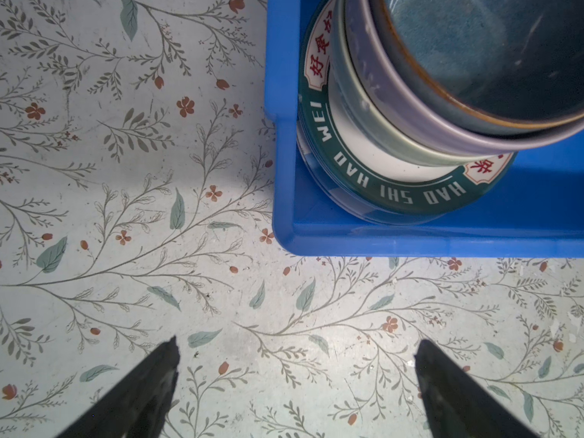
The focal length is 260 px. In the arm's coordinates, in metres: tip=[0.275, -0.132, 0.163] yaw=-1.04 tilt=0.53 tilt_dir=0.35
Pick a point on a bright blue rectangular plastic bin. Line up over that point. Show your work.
Bright blue rectangular plastic bin: pixel (575, 200)
Going straight down, the gripper lands at: (274, 275)
Error right in the image ≈ 0.318 m
Error up in the image ≈ 0.068 m
Image right, in the arm's axes = (cos(yaw), sin(yaw)) = (cos(-1.04), sin(-1.04)) = (0.506, -0.862)
Image up, in the arm's axes = (-sin(yaw), cos(yaw)) = (0.862, 0.506)
Move = error right · image right + error up · image up = 0.318 · (0.506, -0.862) + 0.068 · (0.862, 0.506) = (0.220, -0.240) m
New position = tip + move = (0.275, -0.132) + (0.220, -0.240) = (0.495, -0.372) m
Length of the move = √(0.220² + (-0.240)²) = 0.326 m
Lined up before moving (within 0.02 m)? 0.326 ≥ 0.02, so no
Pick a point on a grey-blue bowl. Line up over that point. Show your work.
Grey-blue bowl: pixel (517, 53)
Going straight down, the gripper lands at: (274, 275)
Error right in the image ≈ 0.155 m
Error up in the image ≈ 0.150 m
Image right, in the arm's axes = (cos(yaw), sin(yaw)) = (cos(-1.04), sin(-1.04)) = (0.506, -0.862)
Image up, in the arm's axes = (-sin(yaw), cos(yaw)) = (0.862, 0.506)
Move = error right · image right + error up · image up = 0.155 · (0.506, -0.862) + 0.150 · (0.862, 0.506) = (0.208, -0.058) m
New position = tip + move = (0.275, -0.132) + (0.208, -0.058) = (0.483, -0.190) m
Length of the move = √(0.208² + (-0.058)²) = 0.216 m
Lined up before moving (within 0.02 m)? 0.216 ≥ 0.02, so no
